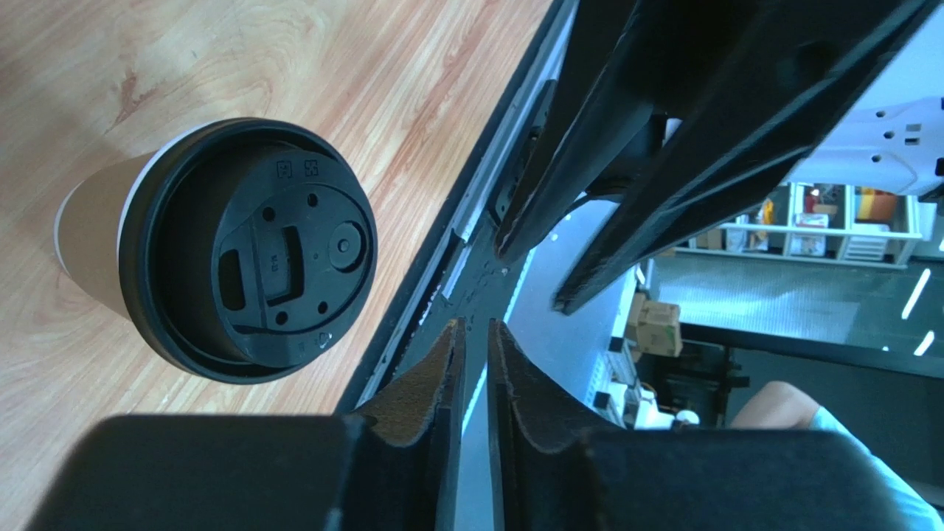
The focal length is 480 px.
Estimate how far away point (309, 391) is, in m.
0.303
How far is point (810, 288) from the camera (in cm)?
383.4
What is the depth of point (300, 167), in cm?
15.0
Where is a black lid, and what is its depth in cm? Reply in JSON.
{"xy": [247, 253], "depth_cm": 14.0}
